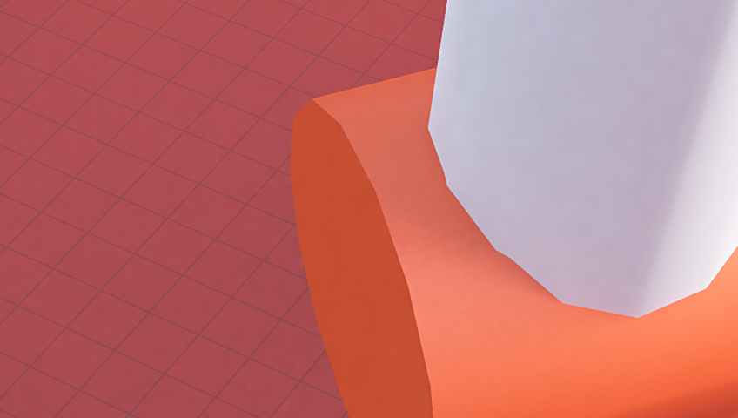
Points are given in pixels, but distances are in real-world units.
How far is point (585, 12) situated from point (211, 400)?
1.211 ft

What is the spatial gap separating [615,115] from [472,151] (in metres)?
0.04

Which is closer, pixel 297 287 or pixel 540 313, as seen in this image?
pixel 540 313

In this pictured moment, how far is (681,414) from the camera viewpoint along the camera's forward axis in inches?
19.73

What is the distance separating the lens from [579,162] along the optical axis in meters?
0.44

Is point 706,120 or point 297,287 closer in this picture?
point 706,120

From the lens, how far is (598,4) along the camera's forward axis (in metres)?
0.40

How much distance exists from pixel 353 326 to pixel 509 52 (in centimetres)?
11.2

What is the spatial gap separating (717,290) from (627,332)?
2.1cm

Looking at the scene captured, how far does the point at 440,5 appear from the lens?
0.88 m

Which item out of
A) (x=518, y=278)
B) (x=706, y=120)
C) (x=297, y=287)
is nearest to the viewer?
(x=706, y=120)

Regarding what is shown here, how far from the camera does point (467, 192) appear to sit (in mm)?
467

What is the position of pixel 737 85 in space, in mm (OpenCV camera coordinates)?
(64, -22, 418)

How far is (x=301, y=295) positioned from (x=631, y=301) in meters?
0.32

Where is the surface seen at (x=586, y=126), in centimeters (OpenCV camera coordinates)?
(3.9, -1.5, 42.7)

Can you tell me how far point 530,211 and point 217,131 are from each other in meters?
0.39

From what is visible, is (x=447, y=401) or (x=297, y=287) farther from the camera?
(x=297, y=287)

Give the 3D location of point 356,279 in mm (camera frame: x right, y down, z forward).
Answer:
(-3, 15, 505)

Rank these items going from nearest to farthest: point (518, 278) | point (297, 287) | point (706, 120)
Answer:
point (706, 120), point (518, 278), point (297, 287)

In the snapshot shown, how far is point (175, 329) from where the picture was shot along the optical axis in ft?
2.53

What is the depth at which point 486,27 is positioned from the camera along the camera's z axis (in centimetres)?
42.7

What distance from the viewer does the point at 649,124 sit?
0.42m

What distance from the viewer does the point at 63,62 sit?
863mm
